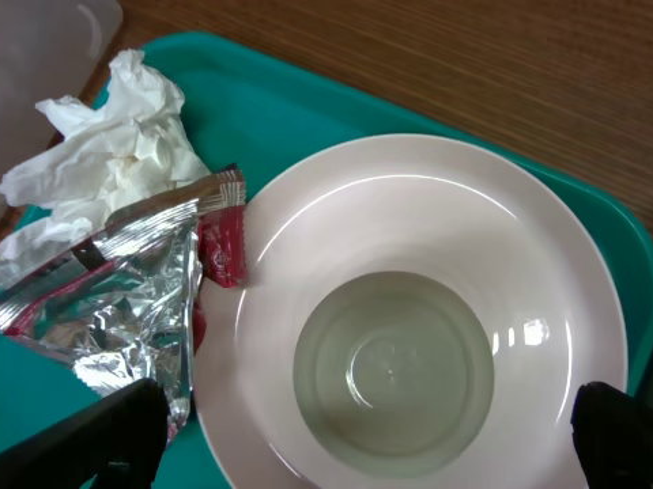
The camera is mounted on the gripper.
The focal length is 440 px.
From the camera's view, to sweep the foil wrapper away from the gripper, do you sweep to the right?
No

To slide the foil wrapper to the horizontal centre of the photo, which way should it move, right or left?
Right

